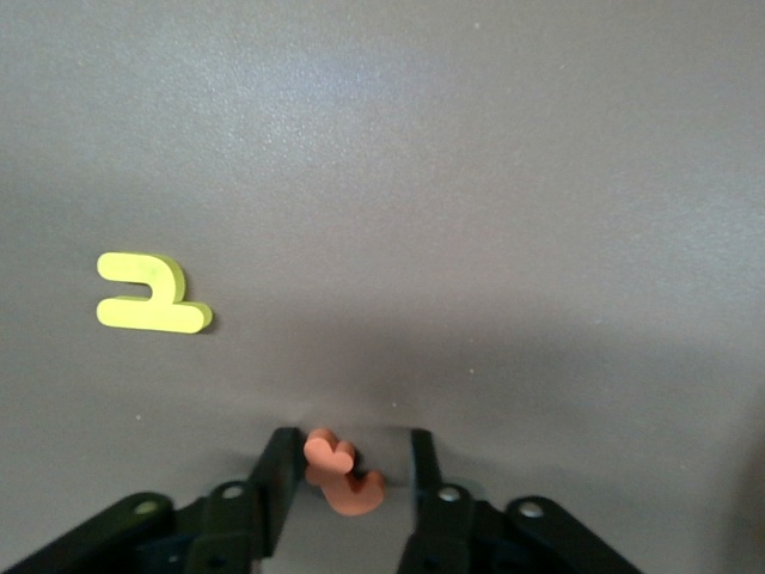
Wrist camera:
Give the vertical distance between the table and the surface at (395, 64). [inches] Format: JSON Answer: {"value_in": 0.0}
